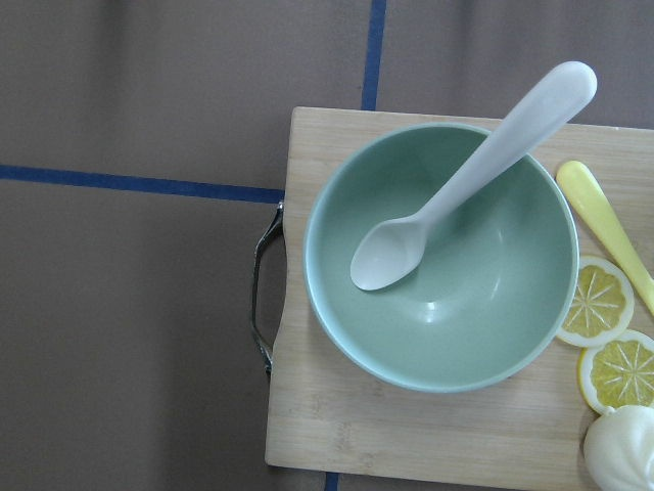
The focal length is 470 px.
Question: Range to point column 211, row 294, in millimetres?
Answer: 330 mm

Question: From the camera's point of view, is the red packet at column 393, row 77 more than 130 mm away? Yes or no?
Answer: Not found

Question: Need depth of point column 94, row 61 from the camera. Give it in millimetres.
Answer: 335 mm

Question: How far away does the green bowl at column 441, row 257 sit from the point where this was shot, in millimetres?
Answer: 288 mm

